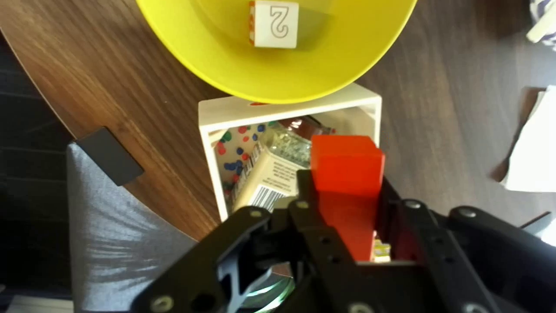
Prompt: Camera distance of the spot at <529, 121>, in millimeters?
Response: Close to 360 mm.

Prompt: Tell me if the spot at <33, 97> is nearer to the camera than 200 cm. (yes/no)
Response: Yes.

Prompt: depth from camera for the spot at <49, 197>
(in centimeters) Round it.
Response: It's 140 cm away.

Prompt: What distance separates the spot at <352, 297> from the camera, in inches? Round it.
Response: 3 in.

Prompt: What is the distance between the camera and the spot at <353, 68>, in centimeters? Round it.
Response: The depth is 22 cm.

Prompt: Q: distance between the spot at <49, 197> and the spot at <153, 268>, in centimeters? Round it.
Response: Around 66 cm, point to point.

